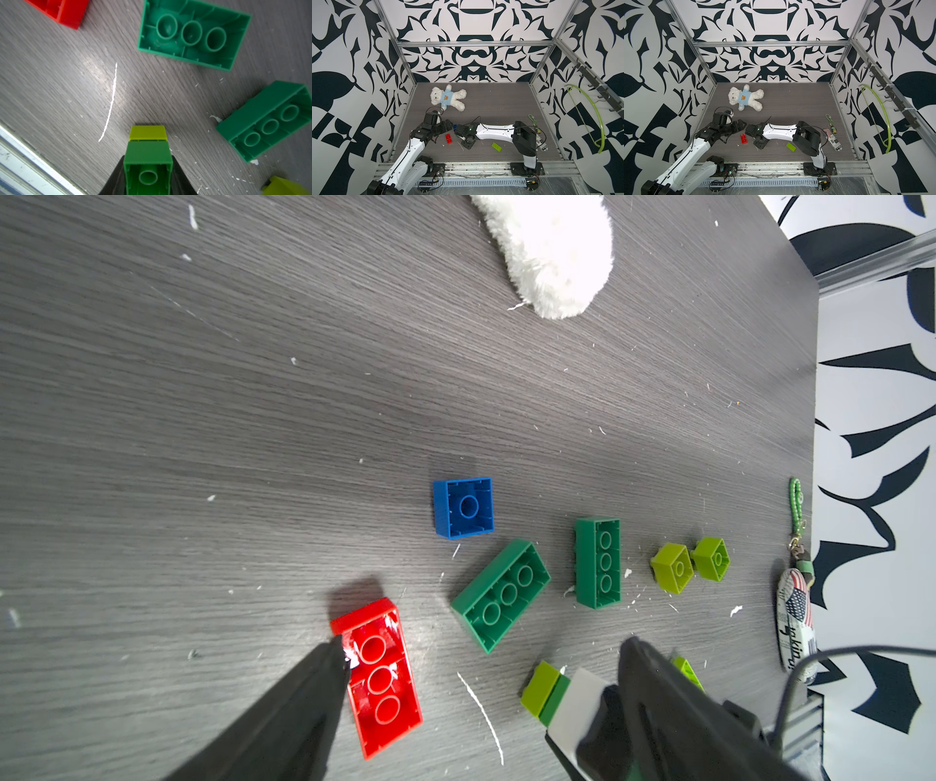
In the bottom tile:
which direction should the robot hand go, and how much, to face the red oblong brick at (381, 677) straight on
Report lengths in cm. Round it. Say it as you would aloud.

five centimetres left, then eight centimetres down

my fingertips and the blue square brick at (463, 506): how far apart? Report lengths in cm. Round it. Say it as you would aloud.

eleven centimetres

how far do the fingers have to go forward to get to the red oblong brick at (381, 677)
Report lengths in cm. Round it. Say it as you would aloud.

five centimetres

